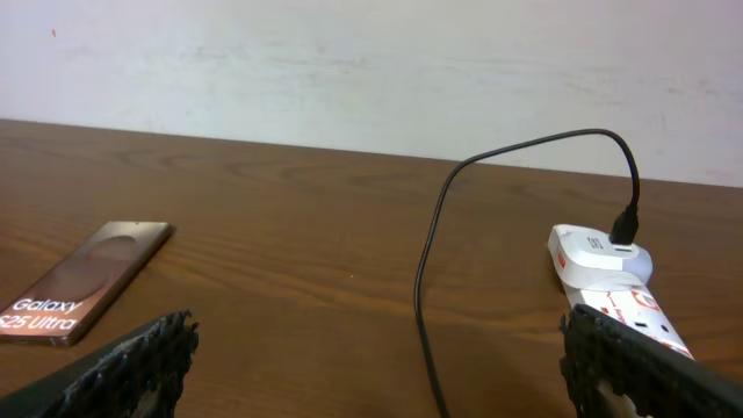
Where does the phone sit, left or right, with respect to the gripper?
Left, judging by the image.
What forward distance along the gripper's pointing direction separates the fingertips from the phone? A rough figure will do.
Close to 6 in.
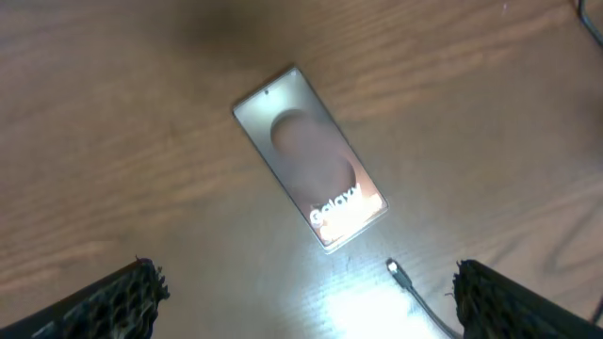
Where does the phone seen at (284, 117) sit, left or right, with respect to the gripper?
Left, judging by the image.
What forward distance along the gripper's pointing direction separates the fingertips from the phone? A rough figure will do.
Close to 8 in.
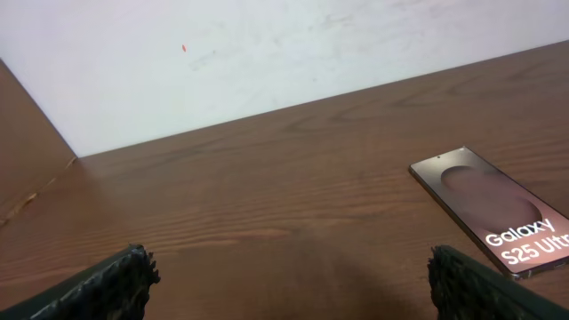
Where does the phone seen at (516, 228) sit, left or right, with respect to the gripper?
Right, judging by the image.
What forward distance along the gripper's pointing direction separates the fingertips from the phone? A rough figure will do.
Close to 5 in.
